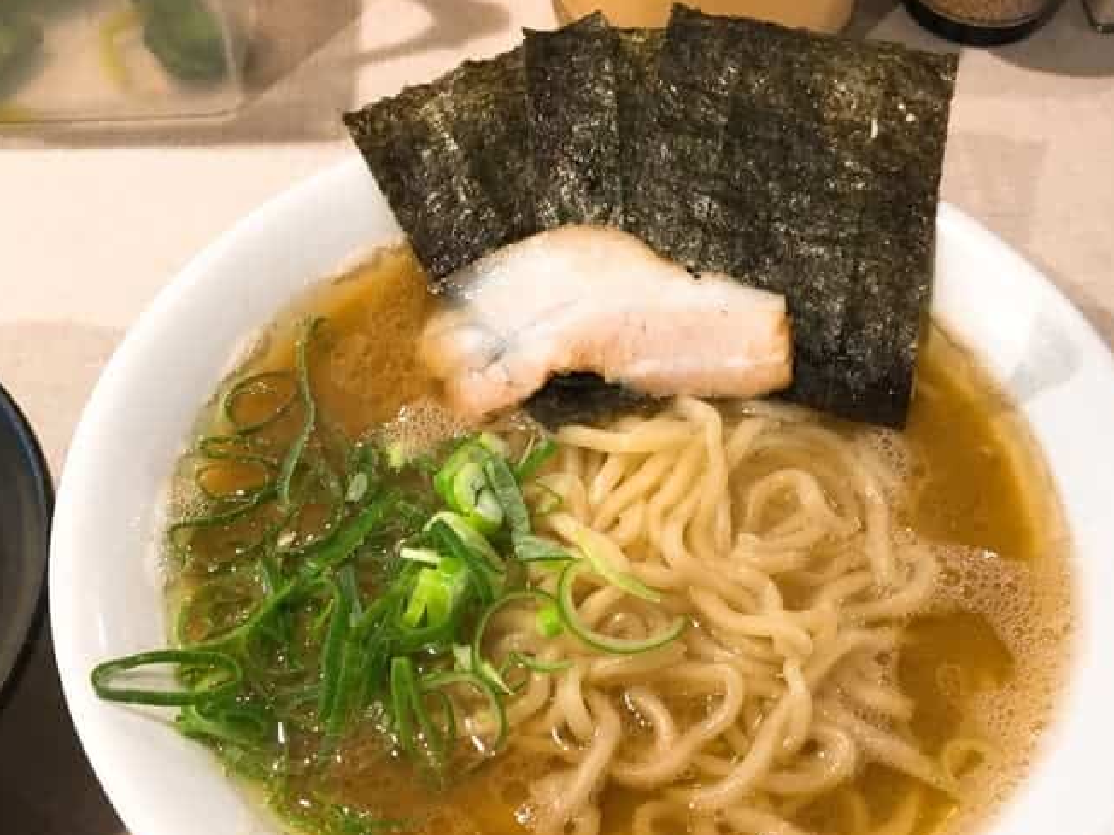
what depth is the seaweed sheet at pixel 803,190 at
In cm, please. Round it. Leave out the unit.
39
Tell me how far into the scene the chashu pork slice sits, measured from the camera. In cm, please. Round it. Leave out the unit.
39
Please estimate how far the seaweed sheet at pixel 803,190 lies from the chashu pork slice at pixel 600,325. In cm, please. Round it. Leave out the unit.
5
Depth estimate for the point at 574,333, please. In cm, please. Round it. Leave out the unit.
39
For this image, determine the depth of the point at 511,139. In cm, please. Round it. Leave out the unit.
40
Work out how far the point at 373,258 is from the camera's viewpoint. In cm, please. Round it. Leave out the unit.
40
